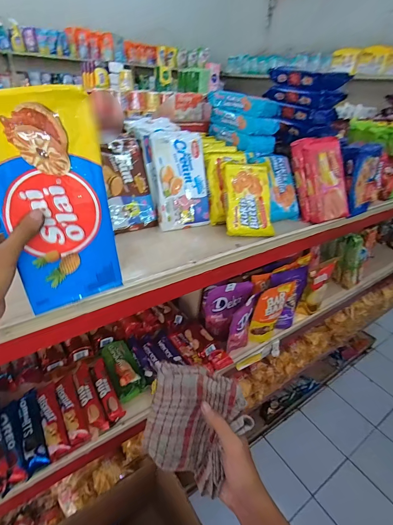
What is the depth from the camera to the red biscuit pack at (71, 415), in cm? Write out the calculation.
Edges: (62, 376), (82, 444)
Real size parallel to the image plane: about 16.9 cm
Size in pixels = sqrt((82 - 62)^2 + (444 - 376)^2) = 71 px
Focal length: about 280 px
Distance from the camera = focal length * real size / size in pixels = 280 * 16.9 / 71 = 66.6 cm
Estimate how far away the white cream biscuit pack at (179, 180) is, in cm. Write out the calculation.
Edges: (172, 131), (183, 228)
Real size parallel to the image plane: about 22.2 cm
Size in pixels = sqrt((183 - 172)^2 + (228 - 131)^2) = 98 px
Distance from the camera = focal length * real size / size in pixels = 280 * 22.2 / 98 = 63.4 cm
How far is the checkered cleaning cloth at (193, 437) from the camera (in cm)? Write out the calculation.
Edges: (215, 373), (167, 471)
Real size parallel to the image plane: about 14.4 cm
Size in pixels = sqrt((215 - 167)^2 + (471 - 373)^2) = 109 px
Distance from the camera = focal length * real size / size in pixels = 280 * 14.4 / 109 = 37.0 cm
